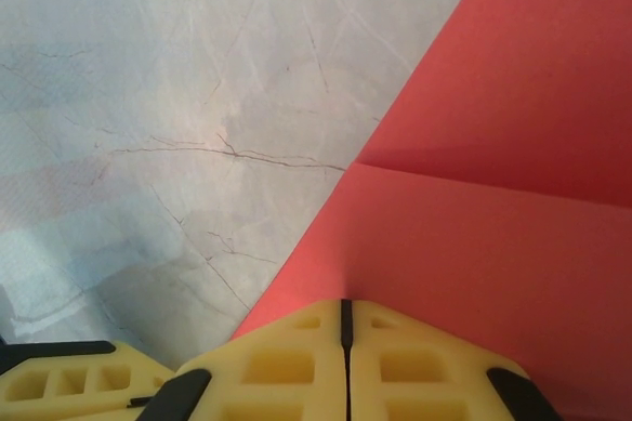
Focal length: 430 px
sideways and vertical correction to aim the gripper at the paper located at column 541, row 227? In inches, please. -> Right by 1.1 inches and up by 1.4 inches.
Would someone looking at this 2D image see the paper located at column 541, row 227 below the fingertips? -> No.
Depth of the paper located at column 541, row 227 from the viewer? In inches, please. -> Approximately 2.5 inches.
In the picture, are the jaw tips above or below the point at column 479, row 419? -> Above.
